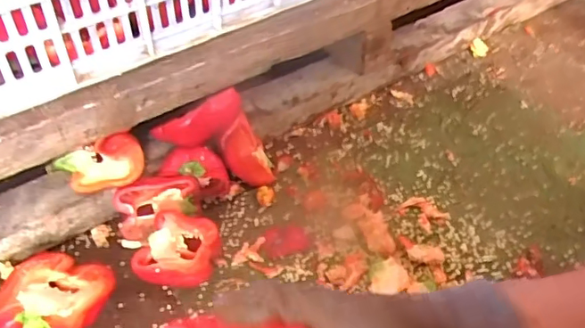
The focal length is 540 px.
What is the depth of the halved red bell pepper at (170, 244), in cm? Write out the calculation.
Opposite edges: (133, 254), (218, 254)
Real size ≈ 8.8 cm
Size in pixels = 218 − 133 = 85 px
Depth = focal length × real size / size in pixels = 540 × 8.8 / 85 = 55.9 cm
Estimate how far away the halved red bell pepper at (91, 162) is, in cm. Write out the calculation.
Opposite edges: (70, 182), (143, 149)
Real size ≈ 8.6 cm
Size in pixels = √((143 − 70)² + (182 − 149)²) = 80 px
Depth = focal length × real size / size in pixels = 540 × 8.6 / 80 = 58.0 cm
